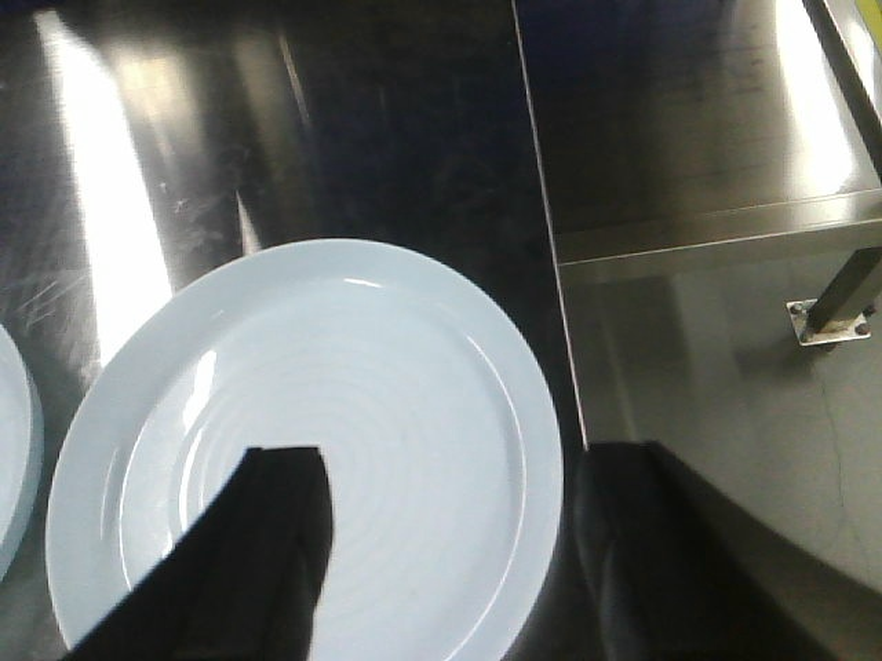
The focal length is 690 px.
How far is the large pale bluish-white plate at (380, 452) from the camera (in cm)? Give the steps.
Actual size ≈ 18.3 cm
Edges: (70, 432), (559, 465)
Apparent size = √((559 − 70)² + (465 − 432)²) = 490 px
Distance from the camera = focal length × actual size / apparent size = 690 × 18.3 / 490 = 25.8 cm
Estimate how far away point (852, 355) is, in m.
1.04
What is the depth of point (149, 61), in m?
0.39
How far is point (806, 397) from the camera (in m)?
1.02
